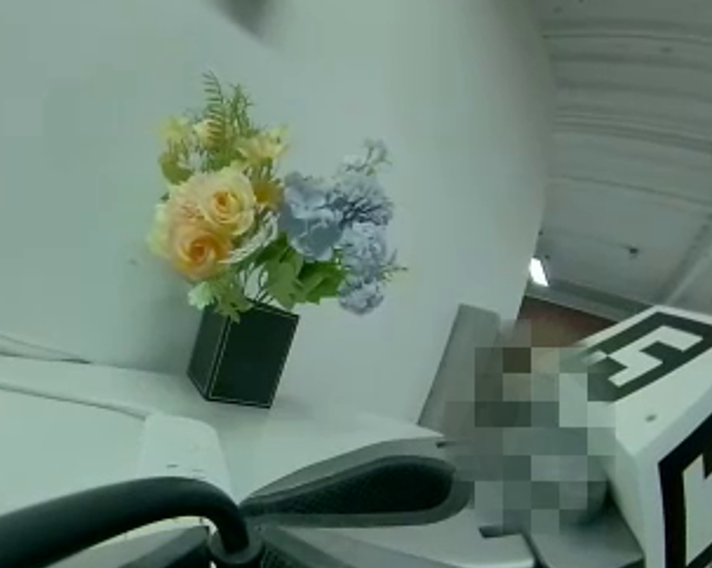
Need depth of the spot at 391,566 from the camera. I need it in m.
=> 0.069 metres
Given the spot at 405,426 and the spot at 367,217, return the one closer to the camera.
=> The spot at 367,217
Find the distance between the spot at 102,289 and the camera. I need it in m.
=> 0.337 metres
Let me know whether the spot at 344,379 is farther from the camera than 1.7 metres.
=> No
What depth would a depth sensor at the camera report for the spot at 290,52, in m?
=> 0.510 metres
